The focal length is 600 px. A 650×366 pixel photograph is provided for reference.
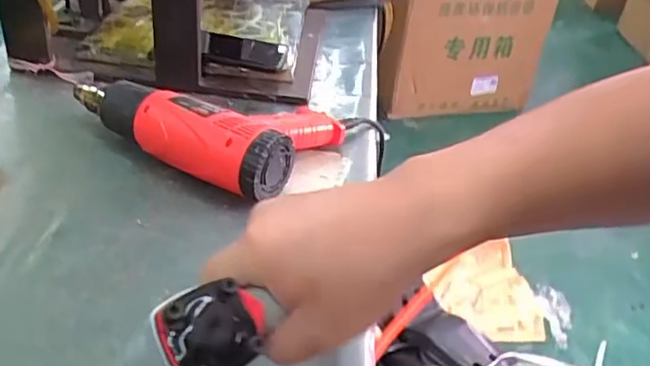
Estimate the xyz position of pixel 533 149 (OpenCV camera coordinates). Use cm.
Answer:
(11.1, -1.8, 32.7)

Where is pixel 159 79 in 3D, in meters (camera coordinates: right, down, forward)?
(-0.220, -0.137, 0.777)

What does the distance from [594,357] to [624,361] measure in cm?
6.5

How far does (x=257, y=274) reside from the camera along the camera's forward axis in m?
0.312

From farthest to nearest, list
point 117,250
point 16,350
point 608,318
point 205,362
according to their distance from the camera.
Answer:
1. point 608,318
2. point 117,250
3. point 16,350
4. point 205,362

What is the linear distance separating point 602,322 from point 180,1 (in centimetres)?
135.5

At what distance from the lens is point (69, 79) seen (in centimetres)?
74.2

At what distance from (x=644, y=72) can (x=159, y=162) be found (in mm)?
442

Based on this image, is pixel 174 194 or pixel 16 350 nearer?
pixel 16 350

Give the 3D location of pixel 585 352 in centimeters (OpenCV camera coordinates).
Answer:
(64.0, 41.8, 152.4)

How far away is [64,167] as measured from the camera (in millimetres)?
588

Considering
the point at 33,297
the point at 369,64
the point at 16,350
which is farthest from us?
the point at 369,64

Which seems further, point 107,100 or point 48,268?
point 107,100

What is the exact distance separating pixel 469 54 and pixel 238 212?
191.3 cm

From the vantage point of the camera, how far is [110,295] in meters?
0.465

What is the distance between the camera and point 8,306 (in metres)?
0.441

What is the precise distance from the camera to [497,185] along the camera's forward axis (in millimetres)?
319

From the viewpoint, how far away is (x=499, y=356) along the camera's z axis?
4.397 ft

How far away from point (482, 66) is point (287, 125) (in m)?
1.911

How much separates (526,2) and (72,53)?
1927 mm

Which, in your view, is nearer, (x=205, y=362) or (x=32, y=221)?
(x=205, y=362)

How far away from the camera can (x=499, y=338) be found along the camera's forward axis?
4.919ft

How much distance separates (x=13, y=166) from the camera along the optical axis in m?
0.585
